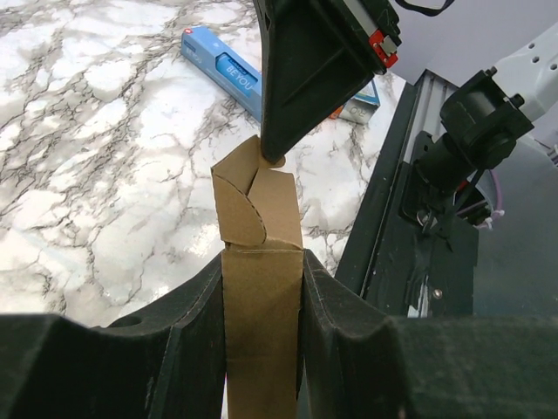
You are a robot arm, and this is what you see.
Depth comparison of the surface at 98,177 and the surface at 299,364: the farther is the surface at 98,177.
Relative to the camera, the surface at 488,208 sits at a depth of 19 inches.
The photo places the surface at 246,269 at a depth of 4 inches.
Between the surface at 224,91 and the surface at 78,277, the one more in the foreground is the surface at 78,277.
